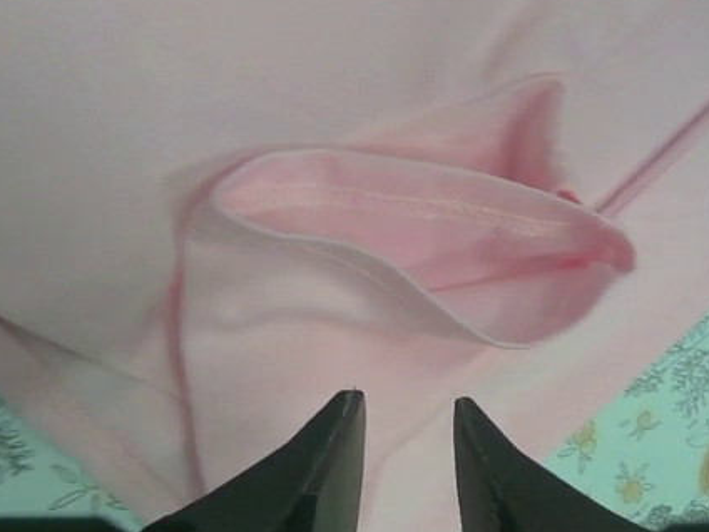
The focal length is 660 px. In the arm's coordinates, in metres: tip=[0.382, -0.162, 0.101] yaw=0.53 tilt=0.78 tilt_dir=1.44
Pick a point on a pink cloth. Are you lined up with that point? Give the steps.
Pink cloth: at (186, 213)
Where the gripper would land if lowered vertically: (273, 319)
Gap right in the picture: about -0.025 m
Gap up in the picture: about 0.037 m
Picture right, in the arm's axes = (cos(yaw), sin(yaw)) = (cos(0.53), sin(0.53)) = (0.863, 0.506)
Picture up, in the arm's axes = (-sin(yaw), cos(yaw)) = (-0.506, 0.863)
Move = gap right * picture right + gap up * picture up = -0.025 * (0.863, 0.506) + 0.037 * (-0.506, 0.863) = (-0.040, 0.019) m
New position = tip + move = (0.382, -0.162) + (-0.040, 0.019) = (0.342, -0.143) m
Length of the move = sqrt((-0.040)^2 + 0.019^2) = 0.044 m
Lined up (within 0.02 m)? 0.044 >= 0.02, so no
